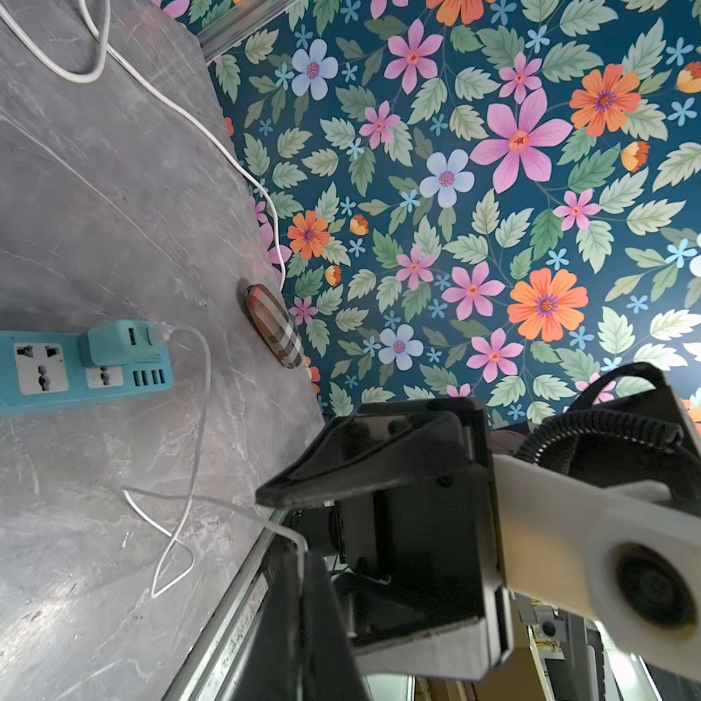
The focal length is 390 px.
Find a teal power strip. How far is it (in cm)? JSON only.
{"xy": [40, 373], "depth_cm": 27.6}
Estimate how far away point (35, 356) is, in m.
0.27
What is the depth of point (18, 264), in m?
0.31
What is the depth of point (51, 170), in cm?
35.8
